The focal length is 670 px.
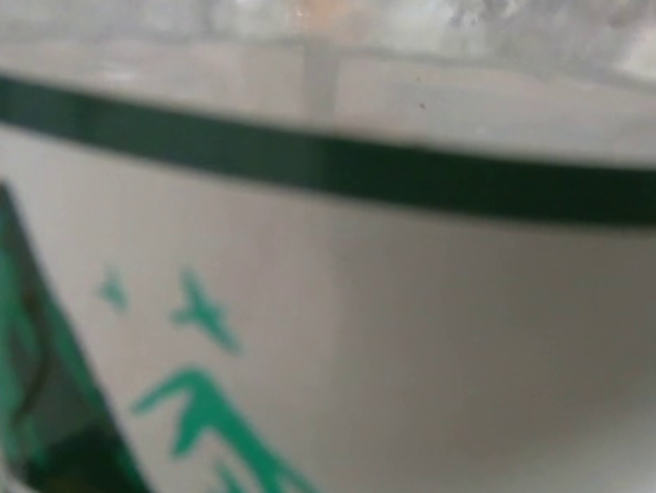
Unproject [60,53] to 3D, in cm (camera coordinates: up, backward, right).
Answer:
(2.6, -9.2, -3.7)

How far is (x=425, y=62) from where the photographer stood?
95 millimetres

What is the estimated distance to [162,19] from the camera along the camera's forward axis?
0.094 metres

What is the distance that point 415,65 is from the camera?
9.4 centimetres

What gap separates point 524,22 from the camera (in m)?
0.096

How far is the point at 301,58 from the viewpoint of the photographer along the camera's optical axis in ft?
0.303

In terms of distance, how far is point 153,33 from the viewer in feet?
0.307

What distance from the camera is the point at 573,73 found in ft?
0.317

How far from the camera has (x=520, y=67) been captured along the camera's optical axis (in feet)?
0.316

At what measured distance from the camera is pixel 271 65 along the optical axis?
0.091m
